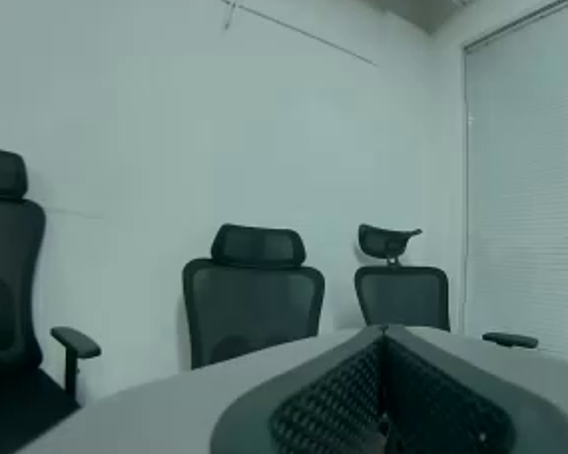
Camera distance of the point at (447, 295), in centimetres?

129.1

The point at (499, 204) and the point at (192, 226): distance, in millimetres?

1399

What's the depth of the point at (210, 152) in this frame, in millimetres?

1245

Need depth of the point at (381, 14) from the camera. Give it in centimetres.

154.5

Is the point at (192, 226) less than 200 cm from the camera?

Yes.

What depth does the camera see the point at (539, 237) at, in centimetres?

101.8

